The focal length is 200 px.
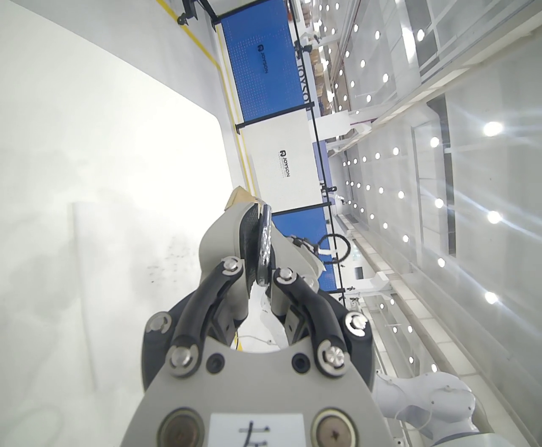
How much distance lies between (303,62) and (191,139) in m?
2.936

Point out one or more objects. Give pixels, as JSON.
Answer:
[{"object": "white label", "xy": [256, 428]}]

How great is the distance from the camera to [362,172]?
6.518 m

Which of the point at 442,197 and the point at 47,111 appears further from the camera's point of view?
the point at 442,197

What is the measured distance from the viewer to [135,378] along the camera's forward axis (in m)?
0.240

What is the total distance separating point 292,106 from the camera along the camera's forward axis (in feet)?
9.075

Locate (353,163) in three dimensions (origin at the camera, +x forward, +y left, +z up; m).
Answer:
(6.456, -2.913, 1.935)

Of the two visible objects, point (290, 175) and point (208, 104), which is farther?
point (290, 175)

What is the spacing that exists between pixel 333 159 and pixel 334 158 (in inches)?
1.87

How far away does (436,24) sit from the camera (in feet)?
10.633

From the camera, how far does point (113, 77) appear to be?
26.3 centimetres

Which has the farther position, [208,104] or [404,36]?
[404,36]

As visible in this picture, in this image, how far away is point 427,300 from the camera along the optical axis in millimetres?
4880

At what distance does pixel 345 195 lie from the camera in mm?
6833

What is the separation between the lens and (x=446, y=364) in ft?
12.874

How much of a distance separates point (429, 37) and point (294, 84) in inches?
132.92

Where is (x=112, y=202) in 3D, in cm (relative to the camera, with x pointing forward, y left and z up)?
(24.5, 18.7, 2.6)

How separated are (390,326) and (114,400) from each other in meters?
6.737
